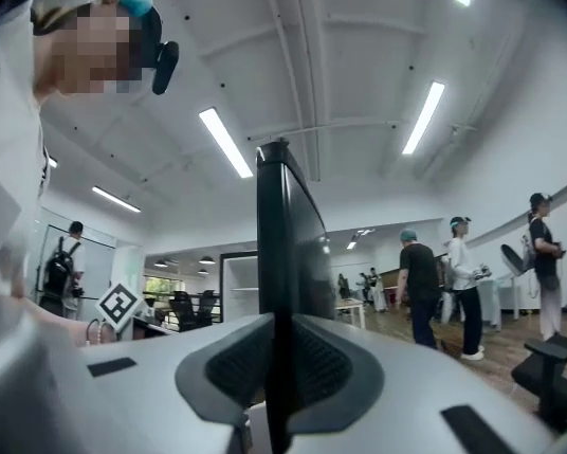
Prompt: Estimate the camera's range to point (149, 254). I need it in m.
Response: About 4.15 m.

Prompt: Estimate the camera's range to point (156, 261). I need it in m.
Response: About 4.37 m.

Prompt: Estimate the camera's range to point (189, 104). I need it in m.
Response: About 2.05 m.

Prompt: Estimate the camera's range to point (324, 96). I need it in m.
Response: About 1.87 m.

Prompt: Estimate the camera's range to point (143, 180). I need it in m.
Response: About 3.39 m.

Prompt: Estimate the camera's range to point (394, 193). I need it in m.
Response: About 3.23 m.

